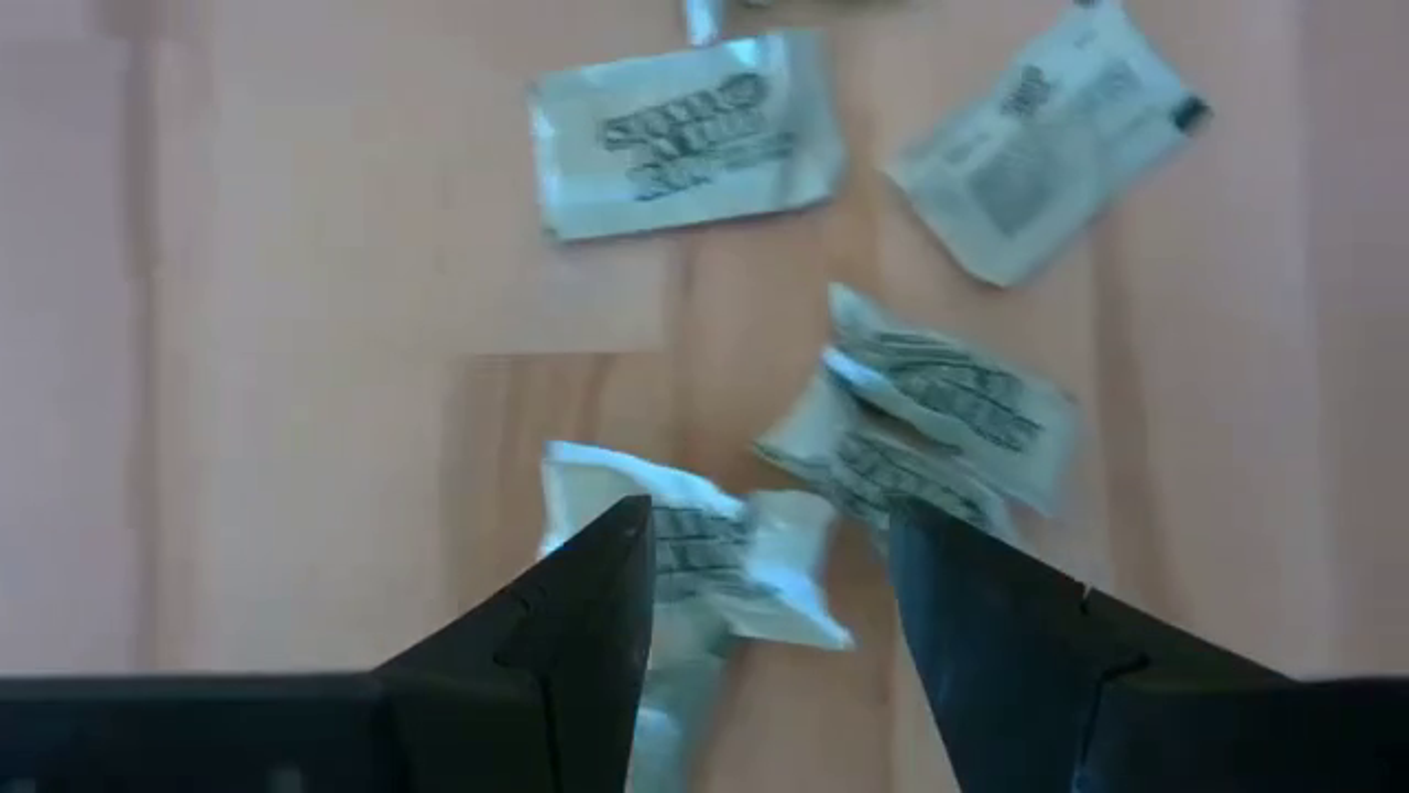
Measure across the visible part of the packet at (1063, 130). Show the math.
Real size ≈ 5.9 cm
Edge pixels: (941, 235), (1155, 52)
Size in the image = √((1155 − 941)² + (235 − 52)²) = 282 px
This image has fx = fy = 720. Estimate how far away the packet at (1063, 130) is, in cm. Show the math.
Depth = focal length × real size / size in the image = 720 × 5.9 / 282 = 15.1 cm
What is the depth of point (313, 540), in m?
0.134
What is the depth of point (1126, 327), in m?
0.143
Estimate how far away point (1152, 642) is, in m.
0.063
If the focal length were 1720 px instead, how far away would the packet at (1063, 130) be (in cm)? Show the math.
Depth = focal length × real size / size in the image = 1720 × 5.9 / 282 = 36.0 cm
